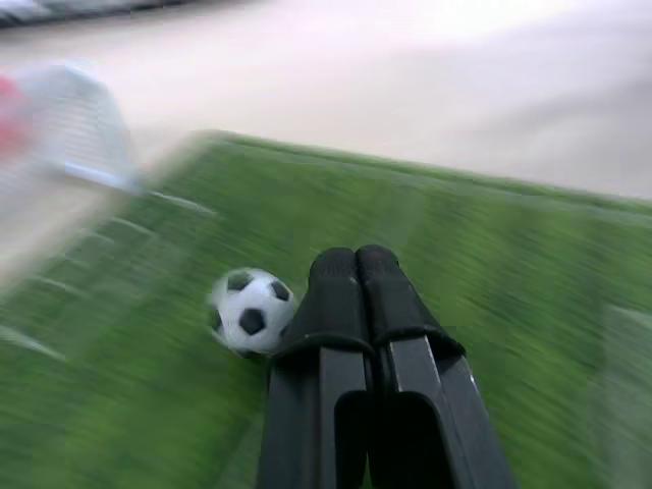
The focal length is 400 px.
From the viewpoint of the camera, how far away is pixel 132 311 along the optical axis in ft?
0.46

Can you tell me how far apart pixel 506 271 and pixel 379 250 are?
5.8 centimetres

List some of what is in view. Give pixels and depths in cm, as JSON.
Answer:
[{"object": "soccer ball", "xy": [253, 311], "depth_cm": 11.2}]

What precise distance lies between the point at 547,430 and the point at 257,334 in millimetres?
74

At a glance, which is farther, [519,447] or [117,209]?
[117,209]

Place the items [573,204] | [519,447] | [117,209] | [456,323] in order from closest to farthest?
1. [519,447]
2. [456,323]
3. [573,204]
4. [117,209]

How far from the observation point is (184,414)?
0.11m

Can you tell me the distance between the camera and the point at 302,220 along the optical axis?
0.17 metres

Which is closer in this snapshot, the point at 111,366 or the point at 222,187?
the point at 111,366

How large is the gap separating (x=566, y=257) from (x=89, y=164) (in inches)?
9.60

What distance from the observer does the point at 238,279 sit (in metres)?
0.12

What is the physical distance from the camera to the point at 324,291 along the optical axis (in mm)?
76

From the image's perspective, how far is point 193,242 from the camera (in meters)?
0.17

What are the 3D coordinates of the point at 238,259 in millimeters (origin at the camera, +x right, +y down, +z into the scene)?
(-33, 5, 154)

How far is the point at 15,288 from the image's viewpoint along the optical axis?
6.22 inches

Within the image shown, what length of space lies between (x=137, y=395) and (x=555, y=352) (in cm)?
11.6

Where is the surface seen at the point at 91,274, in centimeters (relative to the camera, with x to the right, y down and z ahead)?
(-9.3, 1.1, 15.8)

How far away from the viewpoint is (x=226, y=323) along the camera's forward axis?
11.1cm
